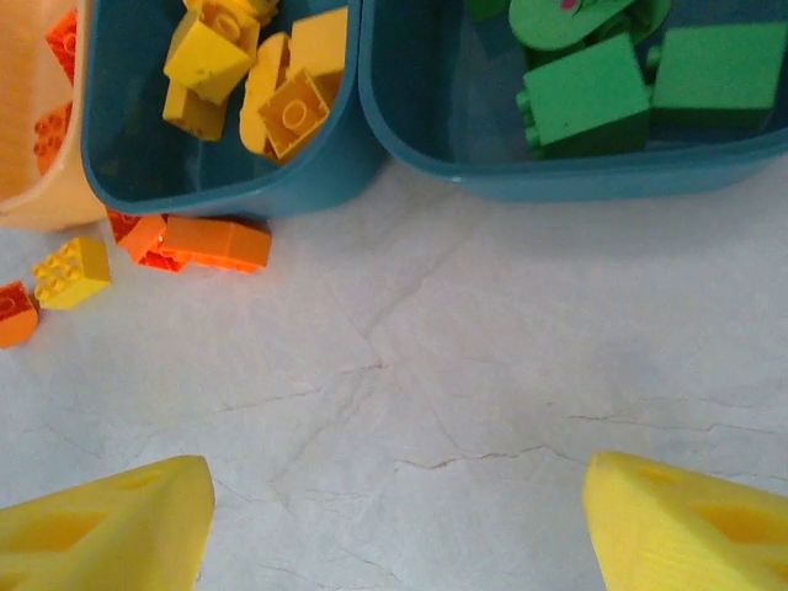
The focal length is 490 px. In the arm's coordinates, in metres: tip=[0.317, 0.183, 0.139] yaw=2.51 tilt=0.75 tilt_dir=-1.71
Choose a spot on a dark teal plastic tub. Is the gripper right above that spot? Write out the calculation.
Dark teal plastic tub: at (145, 166)
Going straight down, the gripper lands at: (513, 427)
Offset right in the picture ≈ -0.191 m
Offset up in the picture ≈ 0.140 m
Picture right, in the arm's axes = (cos(yaw), sin(yaw)) = (cos(2.51), sin(2.51)) = (-0.807, 0.590)
Picture up, in the arm's axes = (-sin(yaw), cos(yaw)) = (-0.590, -0.807)
Move = offset right × picture right + offset up × picture up = -0.191 × (-0.807, 0.590) + 0.140 × (-0.590, -0.807) = (0.072, -0.226) m
Target = tip + move = (0.317, 0.183) + (0.072, -0.226) = (0.389, -0.043) m
Distance to move = √(0.072² + (-0.226)²) = 0.237 m
Lined up (within 0.02 m)? 0.237 ≥ 0.02, so no
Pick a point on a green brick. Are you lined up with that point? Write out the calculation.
Green brick: at (718, 73)
Going straight down, the gripper lands at: (513, 427)
Offset right in the picture ≈ 0.084 m
Offset up in the picture ≈ 0.127 m
Picture right, in the arm's axes = (cos(yaw), sin(yaw)) = (cos(2.51), sin(2.51)) = (-0.807, 0.590)
Picture up, in the arm's axes = (-sin(yaw), cos(yaw)) = (-0.590, -0.807)
Move = offset right × picture right + offset up × picture up = 0.084 × (-0.807, 0.590) + 0.127 × (-0.590, -0.807) = (-0.143, -0.053) m
Target = tip + move = (0.317, 0.183) + (-0.143, -0.053) = (0.174, 0.130) m
Distance to move = √((-0.143)² + (-0.053)²) = 0.153 m
Lined up (within 0.02 m)? 0.153 ≥ 0.02, so no
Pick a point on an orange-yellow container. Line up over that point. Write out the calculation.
Orange-yellow container: at (56, 200)
Going straight down, the gripper lands at: (513, 427)
Offset right in the picture ≈ -0.239 m
Offset up in the picture ≈ 0.122 m
Picture right, in the arm's axes = (cos(yaw), sin(yaw)) = (cos(2.51), sin(2.51)) = (-0.807, 0.590)
Picture up, in the arm's axes = (-sin(yaw), cos(yaw)) = (-0.590, -0.807)
Move = offset right × picture right + offset up × picture up = -0.239 × (-0.807, 0.590) + 0.122 × (-0.590, -0.807) = (0.121, -0.239) m
Target = tip + move = (0.317, 0.183) + (0.121, -0.239) = (0.438, -0.056) m
Distance to move = √(0.121² + (-0.239)²) = 0.268 m
Lined up before moving (within 0.02 m)? 0.268 ≥ 0.02, so no
